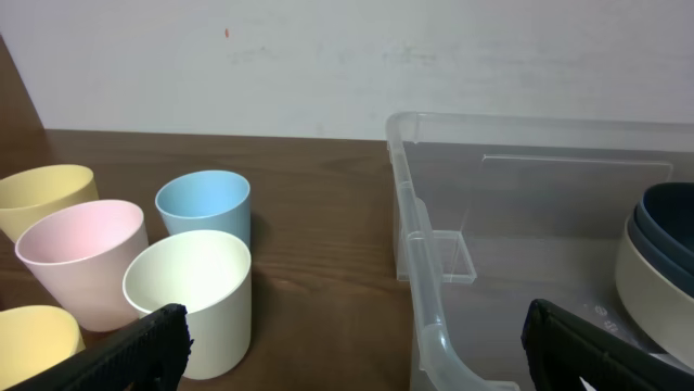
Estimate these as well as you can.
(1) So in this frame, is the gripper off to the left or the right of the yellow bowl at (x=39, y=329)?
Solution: Right.
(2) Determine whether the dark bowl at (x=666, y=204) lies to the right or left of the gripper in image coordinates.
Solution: Right.
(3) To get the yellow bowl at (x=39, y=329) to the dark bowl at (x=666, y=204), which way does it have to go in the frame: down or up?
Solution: Up.
